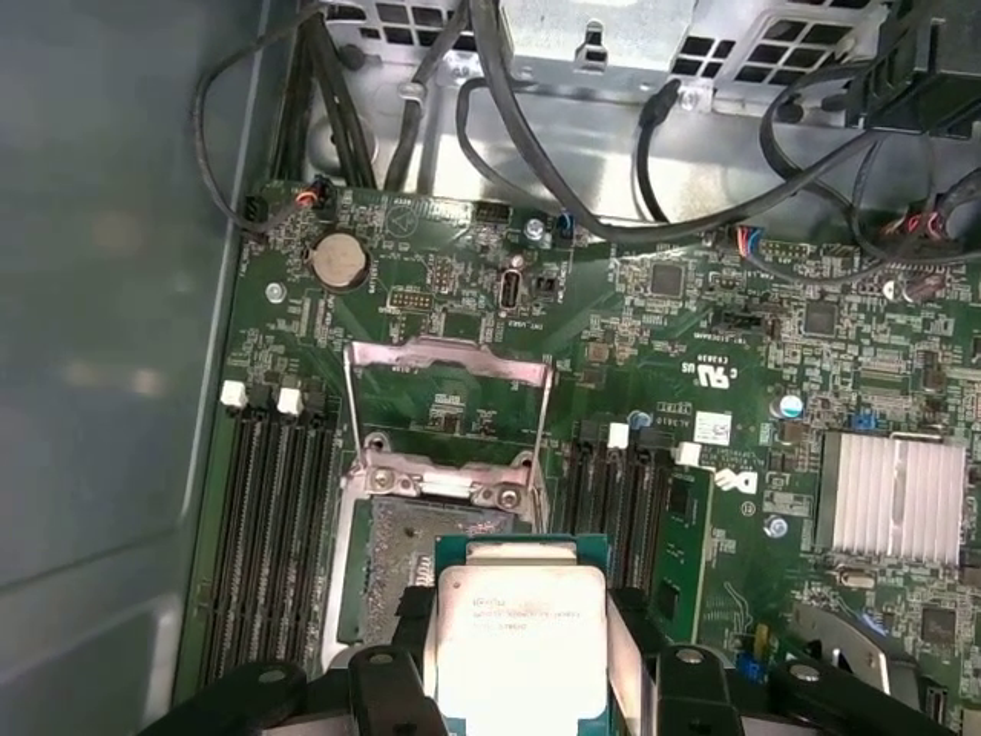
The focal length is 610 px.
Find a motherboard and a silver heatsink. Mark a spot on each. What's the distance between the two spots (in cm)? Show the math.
Motherboard: pixel (761, 433), depth ~ 22.3 cm
Silver heatsink: pixel (891, 491), depth ~ 21.2 cm
Difference across the image ~ 4.6 cm
Depth difference = 22.3 - 21.2 = 1.1 cm
Total distance = sqrt(difference across the image**2 + depth difference**2) = sqrt(4.6**2 + 1.1**2) = 4.7 cm
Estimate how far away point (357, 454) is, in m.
0.22
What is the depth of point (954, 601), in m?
0.22
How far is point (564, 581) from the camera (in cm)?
15.1
